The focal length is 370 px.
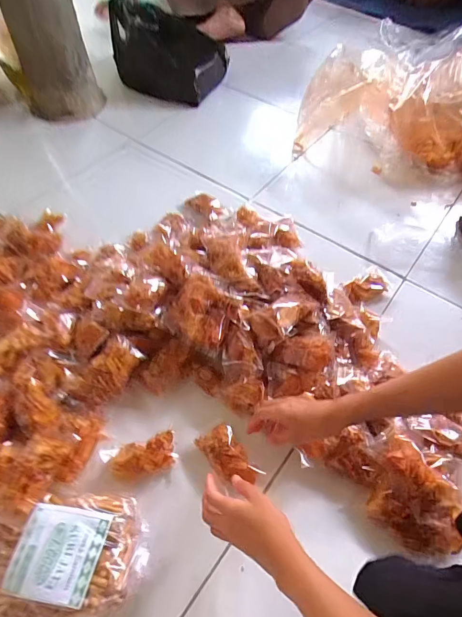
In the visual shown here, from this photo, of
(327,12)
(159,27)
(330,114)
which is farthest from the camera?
(327,12)

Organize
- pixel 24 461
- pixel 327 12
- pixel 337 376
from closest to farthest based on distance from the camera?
pixel 24 461 → pixel 337 376 → pixel 327 12

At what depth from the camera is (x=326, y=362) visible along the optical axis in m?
0.56

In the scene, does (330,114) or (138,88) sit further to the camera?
(138,88)

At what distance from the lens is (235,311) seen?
0.61m

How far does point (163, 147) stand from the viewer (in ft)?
4.40

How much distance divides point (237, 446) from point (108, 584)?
0.23 m

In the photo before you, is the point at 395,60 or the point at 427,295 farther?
the point at 395,60

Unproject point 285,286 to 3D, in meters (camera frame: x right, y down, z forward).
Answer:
(0.095, -0.038, 0.642)

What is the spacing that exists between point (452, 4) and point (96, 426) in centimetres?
263.3

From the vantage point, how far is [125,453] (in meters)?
0.52

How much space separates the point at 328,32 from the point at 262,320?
1.26 meters

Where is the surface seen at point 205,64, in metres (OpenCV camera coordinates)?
(-0.075, -0.723, 1.128)

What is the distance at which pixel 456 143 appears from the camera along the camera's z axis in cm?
89.6

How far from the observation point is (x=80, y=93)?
1043 mm

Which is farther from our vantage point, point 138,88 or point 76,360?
point 138,88

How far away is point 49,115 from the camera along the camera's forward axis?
3.571 ft

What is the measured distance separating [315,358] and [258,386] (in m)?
0.10

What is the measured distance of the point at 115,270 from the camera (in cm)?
68.7

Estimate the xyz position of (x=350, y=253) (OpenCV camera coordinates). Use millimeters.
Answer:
(259, -117, 793)

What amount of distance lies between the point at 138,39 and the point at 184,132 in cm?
27.3

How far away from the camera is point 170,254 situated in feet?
2.10

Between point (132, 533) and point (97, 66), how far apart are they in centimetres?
178.4
